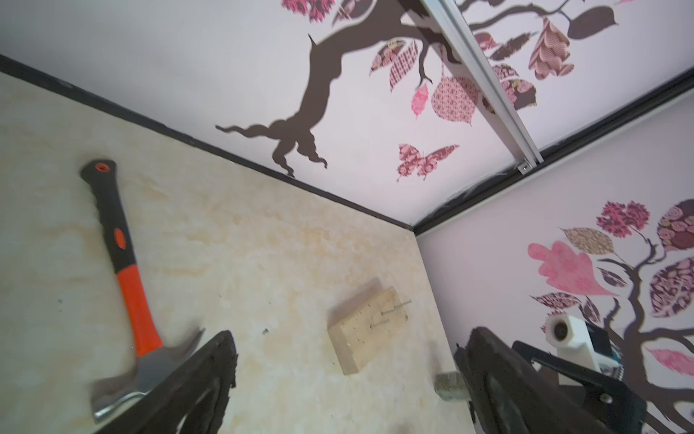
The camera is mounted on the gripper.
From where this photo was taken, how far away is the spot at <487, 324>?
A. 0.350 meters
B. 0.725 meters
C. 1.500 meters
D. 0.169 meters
B.
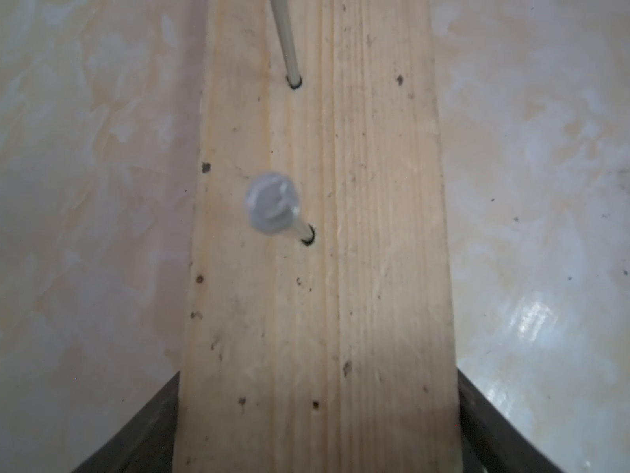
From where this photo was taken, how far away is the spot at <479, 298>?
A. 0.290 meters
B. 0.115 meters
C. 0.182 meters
B.
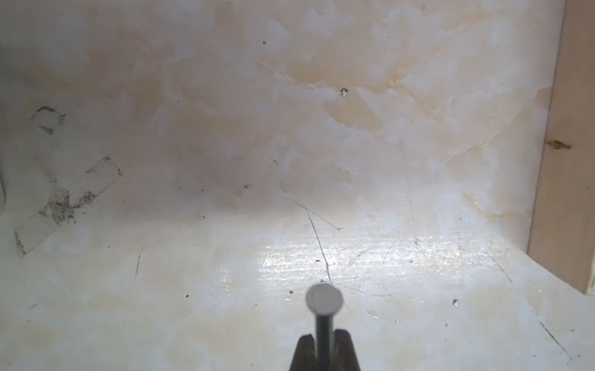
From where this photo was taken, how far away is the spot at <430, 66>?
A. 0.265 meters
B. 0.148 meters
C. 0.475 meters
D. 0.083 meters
B.
